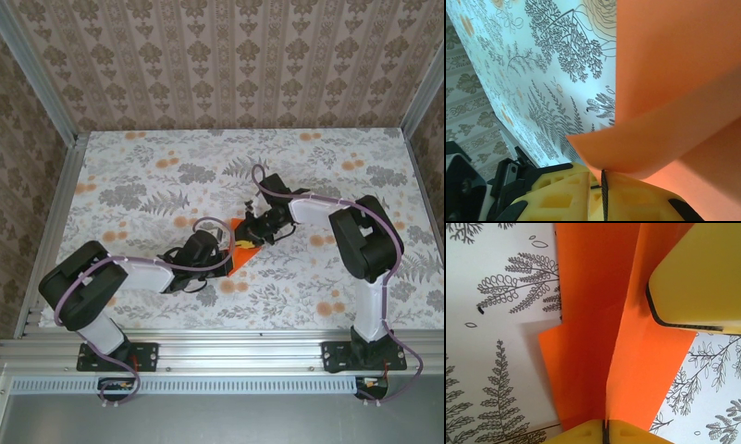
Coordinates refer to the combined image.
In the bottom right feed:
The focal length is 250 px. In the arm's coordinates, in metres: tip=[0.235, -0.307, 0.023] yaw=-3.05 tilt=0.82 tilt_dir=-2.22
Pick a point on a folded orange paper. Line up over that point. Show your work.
Folded orange paper: at (586, 316)
Going straight down, the gripper lands at: (593, 427)
Offset right in the image ≈ -0.005 m
Offset up in the image ≈ 0.045 m
Image right, in the arm's axes = (cos(yaw), sin(yaw)) = (cos(-3.05), sin(-3.05)) = (-0.996, -0.091)
Image up, in the arm's axes = (-sin(yaw), cos(yaw)) = (0.091, -0.996)
Move = offset right × image right + offset up × image up = -0.005 × (-0.996, -0.091) + 0.045 × (0.091, -0.996) = (0.009, -0.044) m
Goal = tip + move = (0.235, -0.307) + (0.009, -0.044) = (0.244, -0.351) m
Distance to move = √(0.009² + (-0.044)²) = 0.045 m
Lined up to begin with (within 0.02 m)? 0.045 ≥ 0.02, so no
